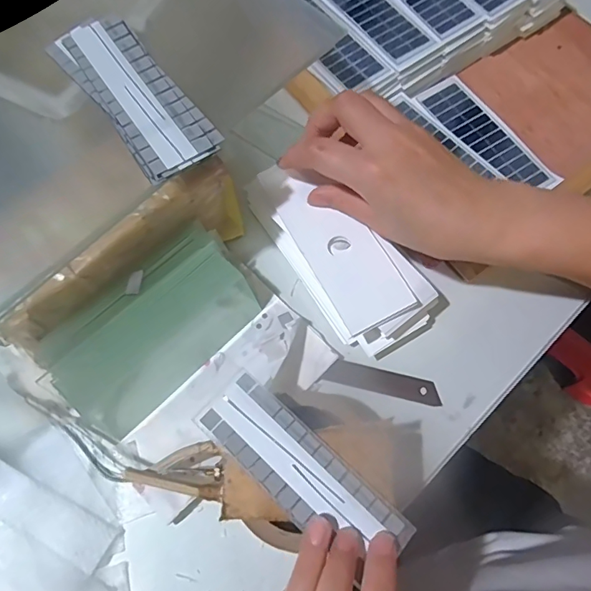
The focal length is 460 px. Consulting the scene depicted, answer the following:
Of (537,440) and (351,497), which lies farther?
(537,440)

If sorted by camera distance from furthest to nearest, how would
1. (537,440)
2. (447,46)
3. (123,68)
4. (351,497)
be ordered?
1. (537,440)
2. (447,46)
3. (123,68)
4. (351,497)

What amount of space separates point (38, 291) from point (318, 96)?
0.925 feet

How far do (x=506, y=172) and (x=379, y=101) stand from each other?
0.157 meters

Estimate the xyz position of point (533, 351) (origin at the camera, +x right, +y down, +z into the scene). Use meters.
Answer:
(0.180, 0.043, 0.350)

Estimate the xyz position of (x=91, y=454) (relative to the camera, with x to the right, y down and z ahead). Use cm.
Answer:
(-13.1, 10.3, 29.8)

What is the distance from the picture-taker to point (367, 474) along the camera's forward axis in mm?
268

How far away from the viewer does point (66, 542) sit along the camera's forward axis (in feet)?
0.934

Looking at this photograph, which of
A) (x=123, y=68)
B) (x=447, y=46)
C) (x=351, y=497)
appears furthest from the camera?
(x=447, y=46)

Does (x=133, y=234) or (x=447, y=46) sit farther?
(x=447, y=46)

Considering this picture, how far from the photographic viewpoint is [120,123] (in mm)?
276

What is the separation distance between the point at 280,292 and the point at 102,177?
0.150 m

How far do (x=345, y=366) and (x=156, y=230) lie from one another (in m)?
0.165

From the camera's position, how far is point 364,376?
342 millimetres

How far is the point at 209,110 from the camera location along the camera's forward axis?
0.350 meters

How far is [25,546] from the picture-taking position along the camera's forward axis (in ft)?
0.909

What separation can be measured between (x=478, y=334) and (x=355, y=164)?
167 millimetres

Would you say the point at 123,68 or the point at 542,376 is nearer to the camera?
the point at 123,68

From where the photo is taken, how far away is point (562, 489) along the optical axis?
1.024m

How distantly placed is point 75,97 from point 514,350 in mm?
356

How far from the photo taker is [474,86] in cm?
44.1

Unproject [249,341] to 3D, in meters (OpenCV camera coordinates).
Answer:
(-0.034, 0.035, 0.345)

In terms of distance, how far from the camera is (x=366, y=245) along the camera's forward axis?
1.099 feet
